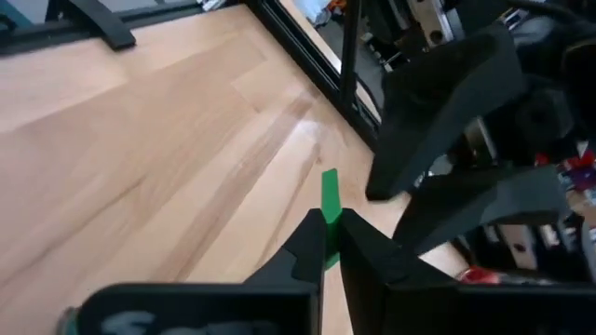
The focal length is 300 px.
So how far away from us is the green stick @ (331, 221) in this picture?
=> I'd estimate 9.8 centimeters.
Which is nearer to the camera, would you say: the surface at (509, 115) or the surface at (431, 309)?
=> The surface at (431, 309).
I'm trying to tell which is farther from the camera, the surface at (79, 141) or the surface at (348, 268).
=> The surface at (79, 141) is the more distant one.
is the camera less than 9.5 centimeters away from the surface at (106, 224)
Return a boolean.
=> false
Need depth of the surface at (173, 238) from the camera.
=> Close to 21.4 centimeters.
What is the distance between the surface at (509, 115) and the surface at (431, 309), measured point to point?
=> approx 13.4 centimeters
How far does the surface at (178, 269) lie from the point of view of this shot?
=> Estimated at 20.6 centimeters.
